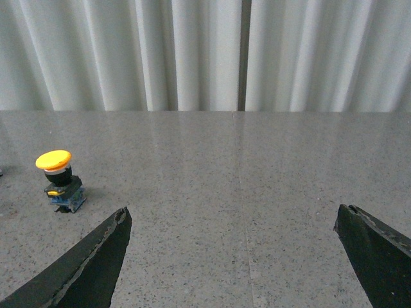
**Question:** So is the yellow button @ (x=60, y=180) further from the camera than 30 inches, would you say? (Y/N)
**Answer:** N

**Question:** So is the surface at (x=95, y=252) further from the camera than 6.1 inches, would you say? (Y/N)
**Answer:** N

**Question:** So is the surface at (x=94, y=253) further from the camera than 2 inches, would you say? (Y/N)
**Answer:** Y

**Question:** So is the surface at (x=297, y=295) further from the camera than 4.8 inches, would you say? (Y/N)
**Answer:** Y

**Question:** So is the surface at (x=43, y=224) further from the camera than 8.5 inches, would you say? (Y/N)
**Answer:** Y

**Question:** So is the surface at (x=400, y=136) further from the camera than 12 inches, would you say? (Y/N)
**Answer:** Y

